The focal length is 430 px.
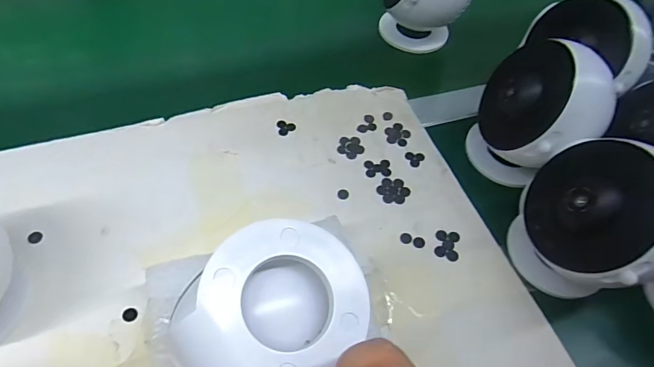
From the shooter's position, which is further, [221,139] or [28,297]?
[221,139]

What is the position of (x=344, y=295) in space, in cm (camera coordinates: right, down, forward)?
(0.9, 5.9, 22.1)

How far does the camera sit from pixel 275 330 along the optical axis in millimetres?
217

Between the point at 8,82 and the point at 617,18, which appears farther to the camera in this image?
the point at 8,82

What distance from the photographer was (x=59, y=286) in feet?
1.083

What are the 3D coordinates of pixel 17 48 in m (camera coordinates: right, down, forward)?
(-0.752, -0.328, 1.070)

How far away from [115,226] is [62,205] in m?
0.050

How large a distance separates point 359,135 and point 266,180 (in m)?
0.107

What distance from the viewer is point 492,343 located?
33.1 centimetres

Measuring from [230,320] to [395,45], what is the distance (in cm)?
43.5

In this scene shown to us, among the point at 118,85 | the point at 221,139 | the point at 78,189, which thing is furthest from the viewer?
the point at 118,85

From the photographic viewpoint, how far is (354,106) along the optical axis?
456 millimetres

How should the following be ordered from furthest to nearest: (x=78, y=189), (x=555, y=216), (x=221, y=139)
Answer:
1. (x=221, y=139)
2. (x=78, y=189)
3. (x=555, y=216)

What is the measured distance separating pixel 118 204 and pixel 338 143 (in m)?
0.207

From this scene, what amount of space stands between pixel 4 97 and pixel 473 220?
3.914 feet

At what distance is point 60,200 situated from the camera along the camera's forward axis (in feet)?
1.202

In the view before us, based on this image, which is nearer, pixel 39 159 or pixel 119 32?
pixel 39 159

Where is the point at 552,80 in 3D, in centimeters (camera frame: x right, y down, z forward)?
(18.2, -8.3, 34.8)

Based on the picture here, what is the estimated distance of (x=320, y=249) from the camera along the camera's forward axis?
8.99 inches

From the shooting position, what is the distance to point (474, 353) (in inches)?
12.94

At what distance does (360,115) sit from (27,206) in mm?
310

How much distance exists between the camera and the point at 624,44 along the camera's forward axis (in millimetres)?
391

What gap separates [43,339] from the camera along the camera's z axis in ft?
1.009
